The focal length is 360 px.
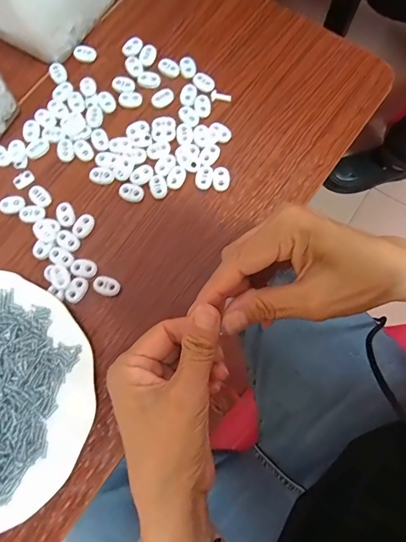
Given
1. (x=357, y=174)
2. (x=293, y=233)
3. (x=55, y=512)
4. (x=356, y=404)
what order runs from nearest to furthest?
(x=293, y=233), (x=55, y=512), (x=356, y=404), (x=357, y=174)

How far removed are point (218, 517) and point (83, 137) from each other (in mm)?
389

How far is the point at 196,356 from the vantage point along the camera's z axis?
21.2 centimetres

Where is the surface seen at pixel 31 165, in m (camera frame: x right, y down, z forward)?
(-0.163, -0.101, 0.343)

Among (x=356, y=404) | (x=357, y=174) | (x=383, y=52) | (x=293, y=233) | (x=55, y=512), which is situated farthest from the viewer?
(x=383, y=52)

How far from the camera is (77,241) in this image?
1.056 ft

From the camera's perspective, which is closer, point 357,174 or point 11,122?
point 11,122

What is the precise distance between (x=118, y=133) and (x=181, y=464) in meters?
0.288

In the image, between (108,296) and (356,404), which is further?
(356,404)

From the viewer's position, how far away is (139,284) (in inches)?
12.49

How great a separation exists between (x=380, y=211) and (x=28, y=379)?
886 millimetres

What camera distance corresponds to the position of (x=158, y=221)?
33.1 centimetres

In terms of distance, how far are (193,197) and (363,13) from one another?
98.0cm

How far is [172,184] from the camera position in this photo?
1.089 ft

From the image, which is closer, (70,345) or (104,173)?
(70,345)

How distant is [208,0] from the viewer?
15.03 inches

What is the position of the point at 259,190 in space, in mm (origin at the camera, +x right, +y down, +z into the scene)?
(52, -75, 335)

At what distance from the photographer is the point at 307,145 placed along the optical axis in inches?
13.71

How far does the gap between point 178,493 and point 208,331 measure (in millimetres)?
87

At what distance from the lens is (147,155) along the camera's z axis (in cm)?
34.0

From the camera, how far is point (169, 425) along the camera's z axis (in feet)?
0.652

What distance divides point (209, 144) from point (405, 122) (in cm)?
53.0

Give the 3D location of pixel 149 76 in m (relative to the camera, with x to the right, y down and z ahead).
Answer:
(-0.053, -0.192, 0.357)
